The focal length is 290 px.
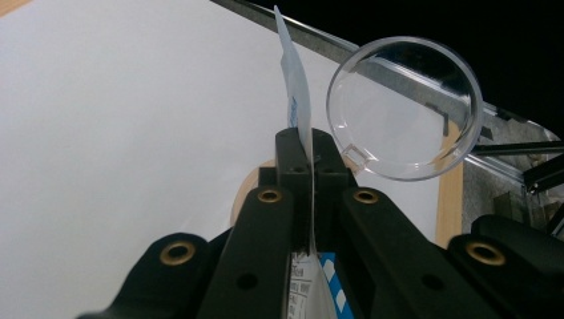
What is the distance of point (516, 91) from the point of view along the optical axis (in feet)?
3.938

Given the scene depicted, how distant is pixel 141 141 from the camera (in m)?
0.269

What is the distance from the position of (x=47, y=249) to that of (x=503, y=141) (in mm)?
1796

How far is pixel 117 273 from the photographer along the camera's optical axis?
21.2 cm

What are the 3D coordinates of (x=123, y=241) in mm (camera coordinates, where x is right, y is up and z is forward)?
(-124, -64, 224)

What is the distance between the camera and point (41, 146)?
244mm

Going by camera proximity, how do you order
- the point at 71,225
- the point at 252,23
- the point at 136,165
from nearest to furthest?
the point at 71,225 < the point at 136,165 < the point at 252,23

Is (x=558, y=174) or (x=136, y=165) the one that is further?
(x=558, y=174)

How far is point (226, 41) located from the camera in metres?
0.364

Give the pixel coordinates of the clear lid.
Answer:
(405, 110)

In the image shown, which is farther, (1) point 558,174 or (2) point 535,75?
(1) point 558,174

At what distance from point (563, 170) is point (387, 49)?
157.0 cm

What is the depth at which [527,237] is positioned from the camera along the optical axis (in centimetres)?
36.7

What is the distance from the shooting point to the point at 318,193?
3.45 inches

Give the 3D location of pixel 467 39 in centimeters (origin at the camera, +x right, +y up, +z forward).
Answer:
(64.8, 42.2, 100.0)

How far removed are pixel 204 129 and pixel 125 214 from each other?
0.107m

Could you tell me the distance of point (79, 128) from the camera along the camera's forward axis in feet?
0.853

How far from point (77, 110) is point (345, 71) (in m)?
0.251
